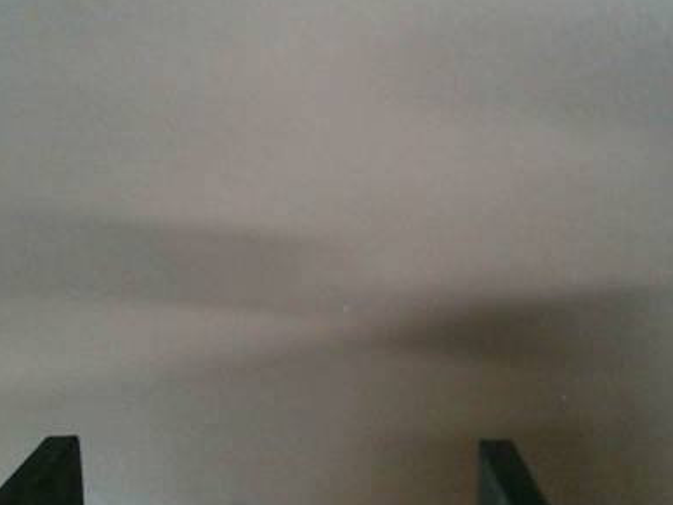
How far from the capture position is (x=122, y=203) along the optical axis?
24.2cm

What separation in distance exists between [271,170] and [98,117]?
6.3 centimetres

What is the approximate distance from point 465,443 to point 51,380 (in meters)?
0.17

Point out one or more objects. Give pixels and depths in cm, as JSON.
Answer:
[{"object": "white panel", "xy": [316, 59], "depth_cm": 21.9}]

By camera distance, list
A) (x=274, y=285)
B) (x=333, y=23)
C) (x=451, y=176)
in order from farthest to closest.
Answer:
(x=274, y=285)
(x=451, y=176)
(x=333, y=23)

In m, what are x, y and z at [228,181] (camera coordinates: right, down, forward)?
(-0.039, -0.025, 0.238)

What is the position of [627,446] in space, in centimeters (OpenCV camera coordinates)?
(12.1, 8.1, 28.6)

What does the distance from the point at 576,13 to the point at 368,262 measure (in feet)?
0.36

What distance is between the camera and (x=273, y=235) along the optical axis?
0.25 meters

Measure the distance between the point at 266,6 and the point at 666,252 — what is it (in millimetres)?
167

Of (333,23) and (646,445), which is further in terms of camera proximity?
(646,445)

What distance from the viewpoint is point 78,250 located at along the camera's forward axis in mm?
251

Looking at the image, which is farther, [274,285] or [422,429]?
[422,429]

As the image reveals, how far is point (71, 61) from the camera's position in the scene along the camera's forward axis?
0.22 metres

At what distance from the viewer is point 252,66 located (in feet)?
0.72

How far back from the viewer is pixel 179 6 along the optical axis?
0.695ft

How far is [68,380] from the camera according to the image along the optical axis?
277mm

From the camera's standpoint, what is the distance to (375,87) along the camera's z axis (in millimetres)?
223
